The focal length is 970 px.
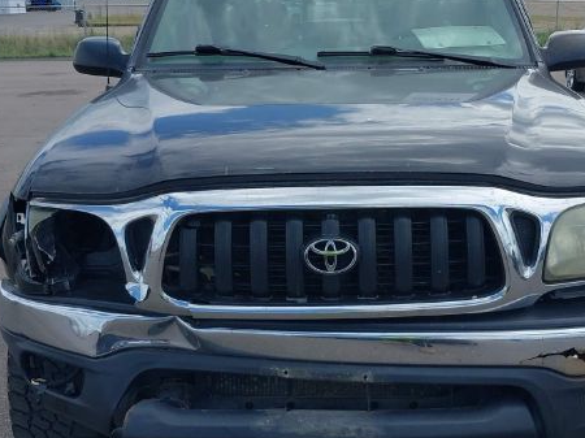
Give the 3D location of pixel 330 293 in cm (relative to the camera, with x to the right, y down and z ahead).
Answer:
(10, 19, 253)

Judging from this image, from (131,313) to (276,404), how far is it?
454 millimetres

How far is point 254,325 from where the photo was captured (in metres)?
2.54

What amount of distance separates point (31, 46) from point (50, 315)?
30.1 metres

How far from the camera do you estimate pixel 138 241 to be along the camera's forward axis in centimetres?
261

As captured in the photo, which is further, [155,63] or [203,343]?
[155,63]

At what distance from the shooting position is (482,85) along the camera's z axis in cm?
351

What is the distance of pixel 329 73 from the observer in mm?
3712

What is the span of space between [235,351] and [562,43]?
2401 mm

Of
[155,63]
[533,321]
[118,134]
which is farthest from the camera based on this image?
[155,63]

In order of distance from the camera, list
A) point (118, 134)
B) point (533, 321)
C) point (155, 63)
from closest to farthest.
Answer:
point (533, 321) → point (118, 134) → point (155, 63)

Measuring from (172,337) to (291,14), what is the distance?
6.57 feet

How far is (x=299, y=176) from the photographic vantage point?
2.56 m

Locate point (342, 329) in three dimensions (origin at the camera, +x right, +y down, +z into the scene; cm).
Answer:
(13, 29, 252)

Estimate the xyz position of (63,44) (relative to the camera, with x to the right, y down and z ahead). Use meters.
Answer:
(-7.39, -5.62, 31.48)

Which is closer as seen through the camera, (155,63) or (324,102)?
(324,102)

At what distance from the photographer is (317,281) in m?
2.54

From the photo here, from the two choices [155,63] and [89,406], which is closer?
[89,406]

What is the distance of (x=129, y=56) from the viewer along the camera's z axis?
427 cm

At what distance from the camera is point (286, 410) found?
258 cm

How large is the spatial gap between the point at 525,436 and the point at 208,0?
252 centimetres

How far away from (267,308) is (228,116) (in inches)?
30.4

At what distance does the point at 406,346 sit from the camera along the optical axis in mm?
2490
